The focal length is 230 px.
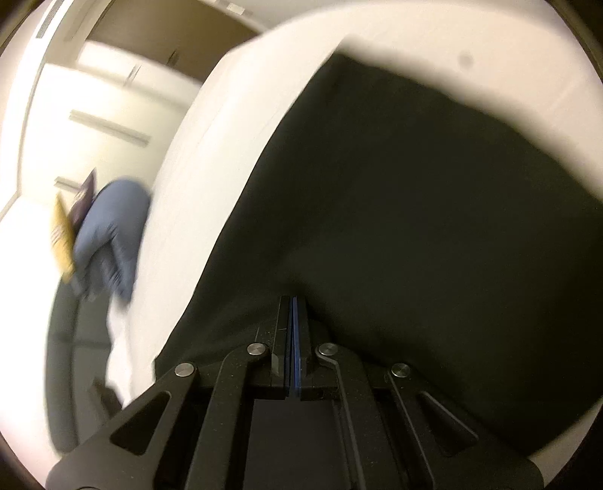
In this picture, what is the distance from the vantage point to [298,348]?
0.082 metres

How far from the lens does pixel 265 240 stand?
15.1 cm

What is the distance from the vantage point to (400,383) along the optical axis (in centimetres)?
6.2

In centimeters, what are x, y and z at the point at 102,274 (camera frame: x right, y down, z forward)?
(-98.2, 14.1, 86.7)

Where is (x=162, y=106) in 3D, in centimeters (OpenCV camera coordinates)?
(-138.9, -144.6, 179.3)

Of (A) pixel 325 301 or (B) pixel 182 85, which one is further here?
(B) pixel 182 85

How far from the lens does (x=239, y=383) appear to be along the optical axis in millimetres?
62

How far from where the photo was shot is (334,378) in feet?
0.226

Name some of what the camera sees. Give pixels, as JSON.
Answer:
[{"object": "yellow packet", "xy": [62, 234]}, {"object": "pants", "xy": [415, 189]}, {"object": "sheet", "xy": [211, 170]}]

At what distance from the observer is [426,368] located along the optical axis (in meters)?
0.077

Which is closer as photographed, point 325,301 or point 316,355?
point 316,355

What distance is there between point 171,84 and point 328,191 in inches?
105.14

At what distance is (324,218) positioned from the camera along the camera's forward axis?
13.5cm

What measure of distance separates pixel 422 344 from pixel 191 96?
2724mm

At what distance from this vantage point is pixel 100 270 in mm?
854

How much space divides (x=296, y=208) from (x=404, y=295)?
3.27 inches

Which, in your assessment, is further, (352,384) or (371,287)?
(371,287)

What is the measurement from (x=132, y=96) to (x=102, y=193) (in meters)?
1.389
